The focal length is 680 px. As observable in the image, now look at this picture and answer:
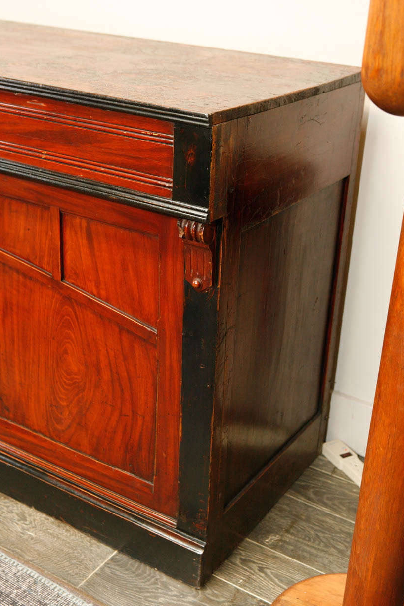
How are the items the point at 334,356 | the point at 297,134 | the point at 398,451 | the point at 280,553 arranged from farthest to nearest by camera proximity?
the point at 334,356
the point at 280,553
the point at 297,134
the point at 398,451

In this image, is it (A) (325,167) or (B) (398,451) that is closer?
(B) (398,451)

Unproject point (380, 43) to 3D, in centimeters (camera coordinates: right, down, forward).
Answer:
(21, -31, 82)

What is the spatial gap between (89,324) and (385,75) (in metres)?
0.91

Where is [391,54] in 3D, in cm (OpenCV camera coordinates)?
(23, -30, 81)

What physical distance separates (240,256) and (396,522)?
0.57 meters

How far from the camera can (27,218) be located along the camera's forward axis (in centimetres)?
152

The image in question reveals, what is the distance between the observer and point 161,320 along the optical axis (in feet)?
4.63

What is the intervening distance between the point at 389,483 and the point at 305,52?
1.22 metres

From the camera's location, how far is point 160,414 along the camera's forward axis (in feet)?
4.88

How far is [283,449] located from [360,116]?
88 centimetres

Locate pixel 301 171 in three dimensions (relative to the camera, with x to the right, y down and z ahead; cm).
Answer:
(22, -29, 149)

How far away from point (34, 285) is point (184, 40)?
0.89 meters

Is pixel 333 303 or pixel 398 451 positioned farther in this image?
pixel 333 303

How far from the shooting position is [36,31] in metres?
2.05

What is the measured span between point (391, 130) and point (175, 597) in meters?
1.26

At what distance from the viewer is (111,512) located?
5.35 ft

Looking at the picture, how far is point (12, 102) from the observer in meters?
1.37

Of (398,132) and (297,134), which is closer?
(297,134)

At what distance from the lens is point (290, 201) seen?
1.48 metres

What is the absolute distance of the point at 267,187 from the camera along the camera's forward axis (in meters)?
1.37

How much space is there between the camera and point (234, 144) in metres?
1.22

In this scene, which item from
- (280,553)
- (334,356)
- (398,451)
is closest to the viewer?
(398,451)
